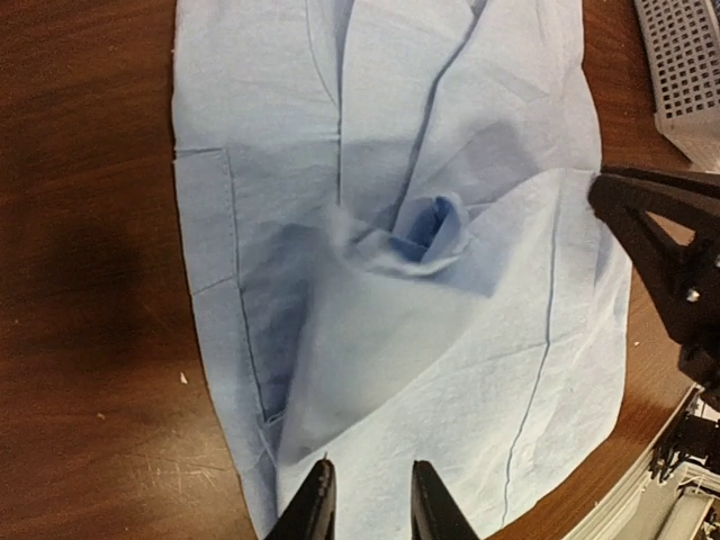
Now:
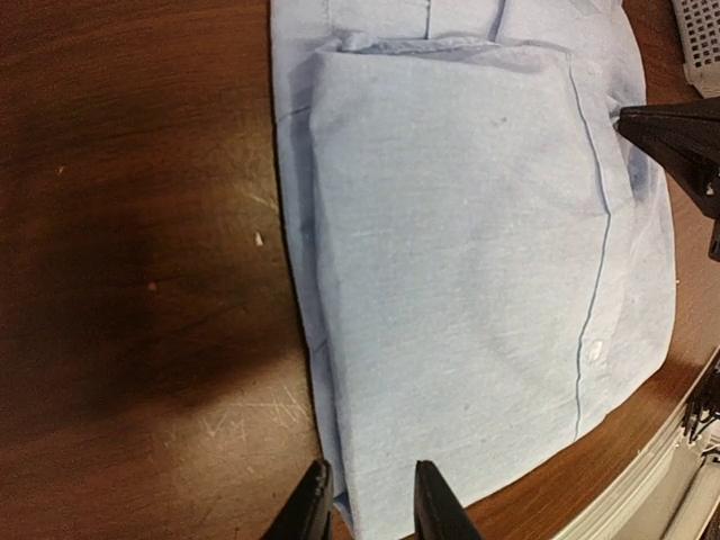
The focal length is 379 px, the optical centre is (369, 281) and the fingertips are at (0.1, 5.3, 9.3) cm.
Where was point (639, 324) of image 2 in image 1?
[578, 410]
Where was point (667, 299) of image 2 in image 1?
[613, 378]
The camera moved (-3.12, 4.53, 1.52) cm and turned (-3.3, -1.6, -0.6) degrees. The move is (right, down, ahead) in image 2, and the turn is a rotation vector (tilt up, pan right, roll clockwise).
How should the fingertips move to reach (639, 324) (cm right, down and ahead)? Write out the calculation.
Same point in image 1: (578, 410)
Lens distortion: too large to triangulate
Depth by eye ≈ 20.5 cm
Right of the camera ≈ 17.8 cm
Down from the camera ≈ 2.8 cm
Offset = (right, down, depth) - fingertips = (17.8, 2.8, 20.5) - (0.1, 5.3, 9.3) = (17.7, -2.5, 11.2) cm
If I closed now, would that point be between the fingertips? no
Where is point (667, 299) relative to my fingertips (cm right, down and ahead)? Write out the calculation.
Same point in image 1: (613, 378)
Lens distortion: too large to triangulate
Depth by eye ≈ 21.8 cm
Right of the camera ≈ 21.8 cm
Down from the camera ≈ 1.3 cm
Offset = (right, down, depth) - fingertips = (21.8, 1.3, 21.8) - (0.1, 5.3, 9.3) = (21.7, -4.0, 12.5) cm
If I closed now, would that point be between the fingertips? no
